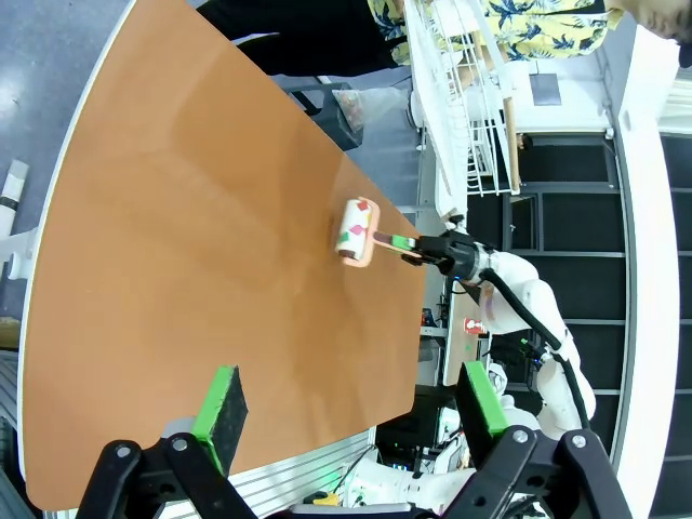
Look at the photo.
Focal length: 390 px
the spot at pixel (342, 107) depth value ... 1.63 meters
depth of the spot at pixel (304, 436) ... 0.66 meters
the spot at pixel (438, 415) depth value ... 1.86 meters
depth at the spot at pixel (587, 159) ... 3.68 meters
camera range to the spot at pixel (583, 209) ... 3.62 meters
